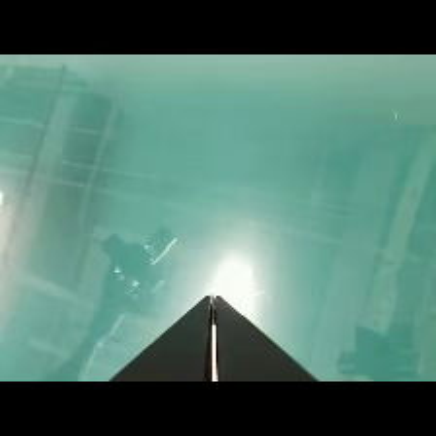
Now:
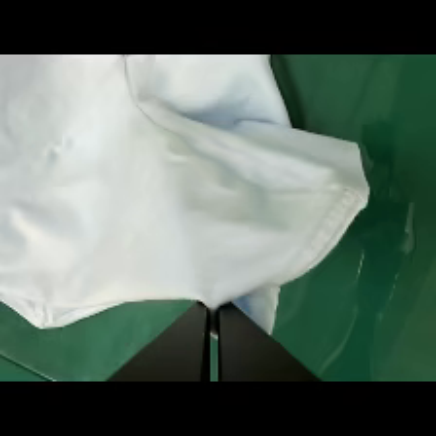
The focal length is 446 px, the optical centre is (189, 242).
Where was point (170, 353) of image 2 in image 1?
on the gripper
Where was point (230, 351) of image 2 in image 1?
on the gripper
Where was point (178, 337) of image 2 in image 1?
on the gripper
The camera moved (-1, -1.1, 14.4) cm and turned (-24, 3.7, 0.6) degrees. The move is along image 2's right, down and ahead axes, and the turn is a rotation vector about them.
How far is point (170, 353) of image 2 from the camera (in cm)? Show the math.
In image 1: it moves with the camera, so can't triangulate
Depth by eye ≈ 11.7 cm
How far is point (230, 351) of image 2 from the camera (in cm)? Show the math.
In image 1: it moves with the camera, so can't triangulate
Depth by eye ≈ 12.1 cm
